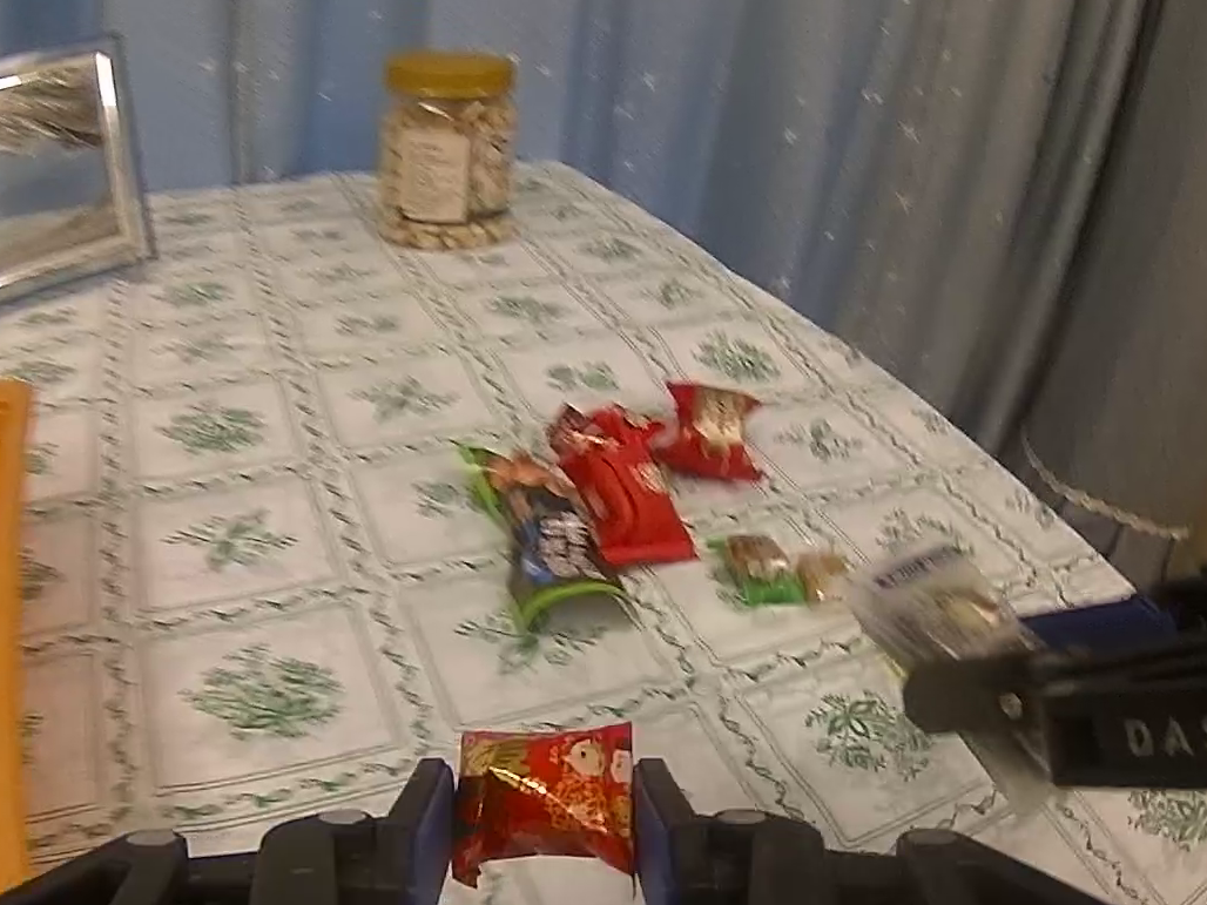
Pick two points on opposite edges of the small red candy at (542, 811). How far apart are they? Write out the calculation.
Actual size ≈ 2.2 cm
Endpoints: (539, 731), (544, 856)
Size in the image = √((544 - 539)² + (856 - 731)²) = 125 px
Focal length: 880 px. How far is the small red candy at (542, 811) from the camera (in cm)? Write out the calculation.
Depth = focal length · actual size / size in the image = 880 · 2.2 / 125 = 15.5 cm
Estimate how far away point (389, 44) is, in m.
0.771
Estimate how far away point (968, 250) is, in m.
1.185
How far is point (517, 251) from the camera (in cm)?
61.8
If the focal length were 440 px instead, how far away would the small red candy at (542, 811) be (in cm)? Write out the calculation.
Depth = focal length · actual size / size in the image = 440 · 2.2 / 125 = 7.7 cm
